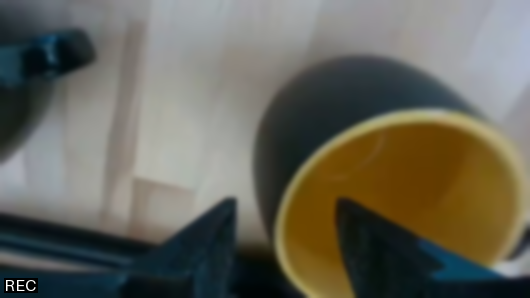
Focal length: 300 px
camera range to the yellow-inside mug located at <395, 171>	18.8 cm
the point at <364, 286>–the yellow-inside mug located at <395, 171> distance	11.9 cm
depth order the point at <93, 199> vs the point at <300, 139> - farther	The point at <93, 199>
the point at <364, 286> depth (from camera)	8.3 cm
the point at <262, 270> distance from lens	23.6 cm
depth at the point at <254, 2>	17.4 cm
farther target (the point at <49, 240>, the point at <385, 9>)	The point at <49, 240>
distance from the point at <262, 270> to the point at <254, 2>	19.0 cm
